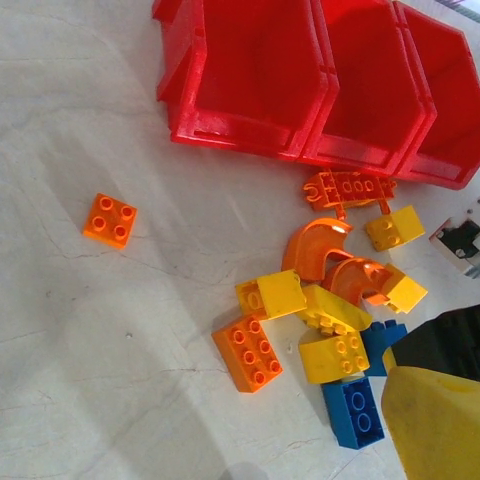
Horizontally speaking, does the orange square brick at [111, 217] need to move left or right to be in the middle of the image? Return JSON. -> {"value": "right"}
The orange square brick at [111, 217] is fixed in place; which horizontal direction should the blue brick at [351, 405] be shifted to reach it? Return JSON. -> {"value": "left"}
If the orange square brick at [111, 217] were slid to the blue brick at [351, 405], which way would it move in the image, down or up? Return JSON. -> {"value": "down"}
